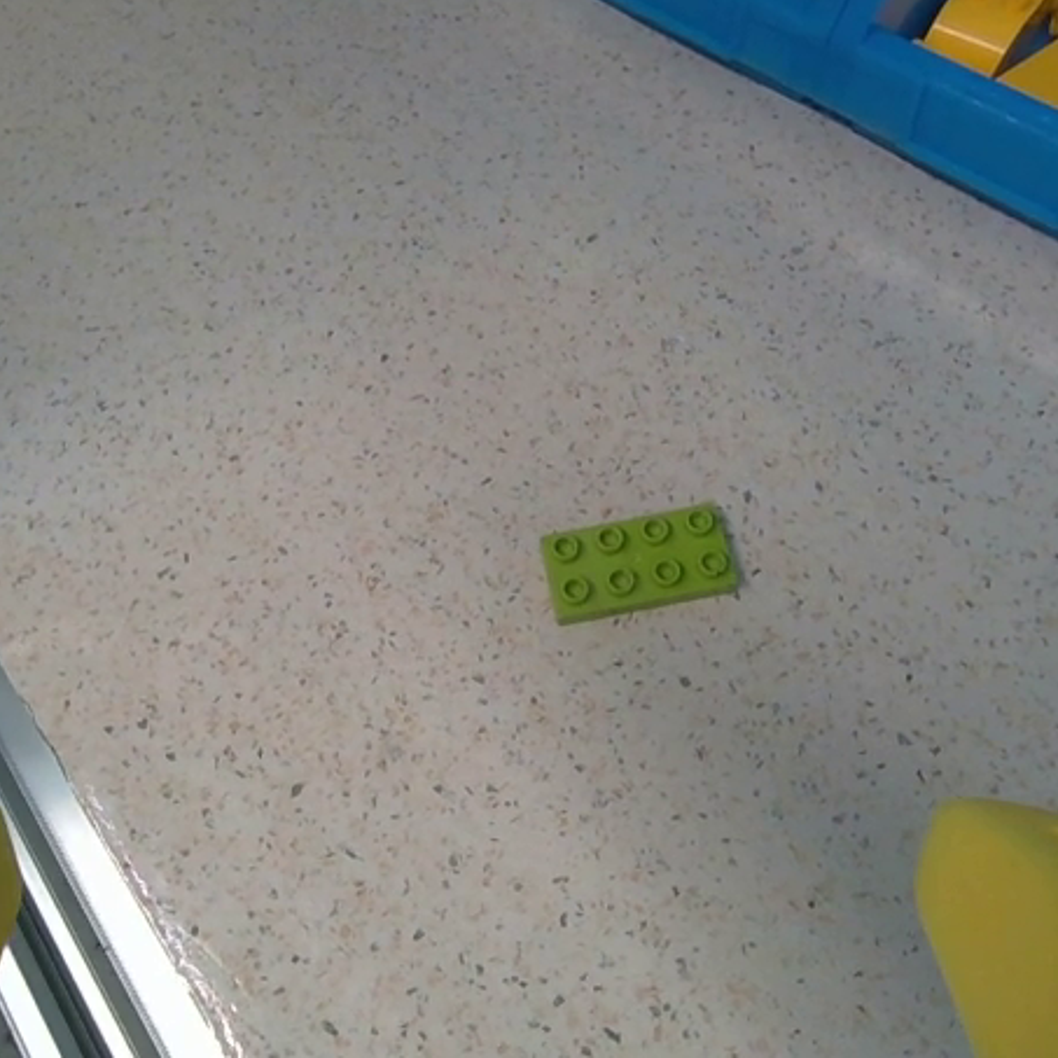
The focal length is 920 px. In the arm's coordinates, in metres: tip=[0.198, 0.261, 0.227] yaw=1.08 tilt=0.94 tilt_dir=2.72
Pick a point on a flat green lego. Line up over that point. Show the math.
Flat green lego: at (641, 564)
Going straight down, the gripper lands at: (533, 931)
Gap right in the picture ≈ 0.043 m
Gap up in the picture ≈ 0.116 m
Picture right, in the arm's axes = (cos(yaw), sin(yaw)) = (cos(1.08), sin(1.08)) = (0.471, 0.882)
Picture up, in the arm's axes = (-sin(yaw), cos(yaw)) = (-0.882, 0.471)
Move = gap right × picture right + gap up × picture up = 0.043 × (0.471, 0.882) + 0.116 × (-0.882, 0.471) = (-0.082, 0.093) m
Target = tip + move = (0.198, 0.261) + (-0.082, 0.093) = (0.116, 0.354) m
Length of the move = √((-0.082)² + 0.093²) = 0.124 m
Lined up before the move (within 0.02 m)? 0.124 ≥ 0.02, so no
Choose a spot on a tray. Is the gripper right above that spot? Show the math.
Tray: at (914, 89)
Going straight down, the gripper lands at: (533, 931)
Gap right in the picture ≈ 0.161 m
Gap up in the picture ≈ 0.287 m
Picture right, in the arm's axes = (cos(yaw), sin(yaw)) = (cos(1.08), sin(1.08)) = (0.471, 0.882)
Picture up, in the arm's axes = (-sin(yaw), cos(yaw)) = (-0.882, 0.471)
Move = gap right × picture right + gap up × picture up = 0.161 × (0.471, 0.882) + 0.287 × (-0.882, 0.471) = (-0.177, 0.277) m
Target = tip + move = (0.198, 0.261) + (-0.177, 0.277) = (0.021, 0.538) m
Length of the move = √((-0.177)² + 0.277²) = 0.329 m
Lined up (within 0.02 m)? 0.329 ≥ 0.02, so no
